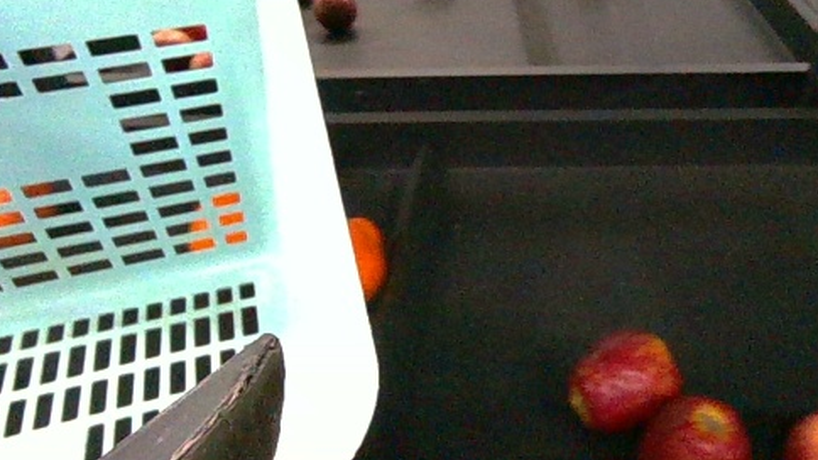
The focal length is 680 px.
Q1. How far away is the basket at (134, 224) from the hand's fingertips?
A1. Around 0.370 meters to the basket at (134, 224).

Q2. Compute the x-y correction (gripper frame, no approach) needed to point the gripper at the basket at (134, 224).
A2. Move the gripper 0.227 meters to the left and 0.133 meters down.

